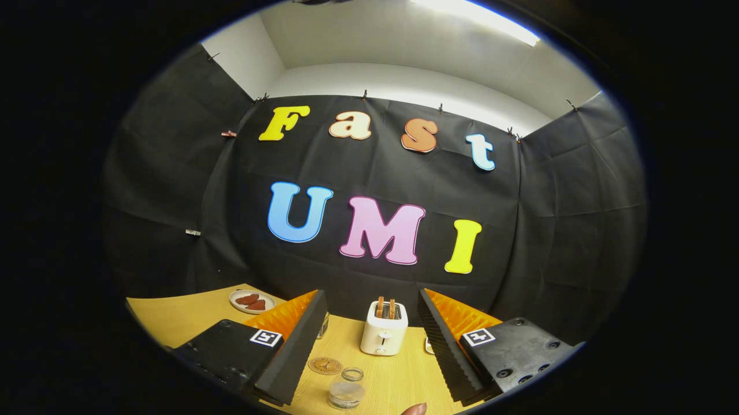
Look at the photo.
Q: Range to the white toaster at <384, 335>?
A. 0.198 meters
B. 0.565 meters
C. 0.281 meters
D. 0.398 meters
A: D
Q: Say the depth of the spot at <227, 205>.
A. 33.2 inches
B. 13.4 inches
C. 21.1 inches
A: A
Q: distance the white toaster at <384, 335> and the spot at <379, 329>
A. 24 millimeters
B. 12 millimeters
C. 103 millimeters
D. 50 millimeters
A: A
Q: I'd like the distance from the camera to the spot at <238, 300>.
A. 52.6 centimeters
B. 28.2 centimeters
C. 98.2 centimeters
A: A
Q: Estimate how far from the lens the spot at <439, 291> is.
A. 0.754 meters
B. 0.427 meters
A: A
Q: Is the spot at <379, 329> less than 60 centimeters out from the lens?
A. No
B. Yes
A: B
